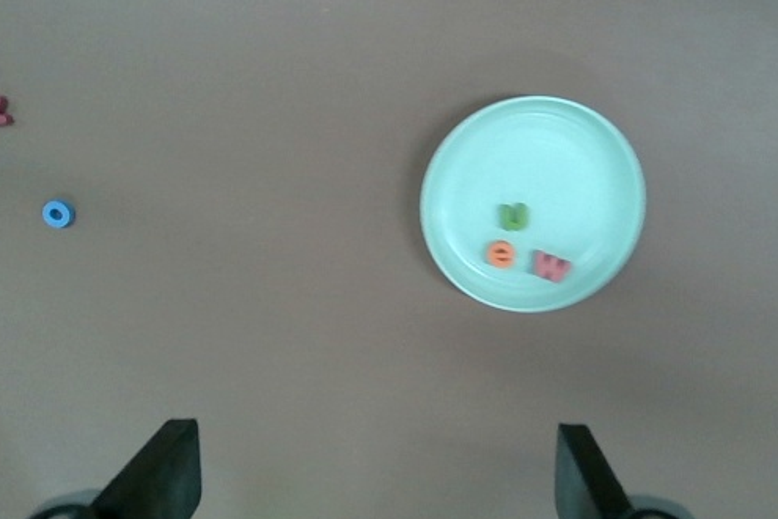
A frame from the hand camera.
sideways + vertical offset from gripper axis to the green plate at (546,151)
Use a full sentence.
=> To line the gripper up with the green plate at (546,151) in its own frame, it should move 12.4cm right and 7.3cm up.
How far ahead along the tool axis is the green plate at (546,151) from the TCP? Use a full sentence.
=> Along the gripper's pointing direction, the green plate at (546,151) lies ahead of the fingertips by 39.1cm.
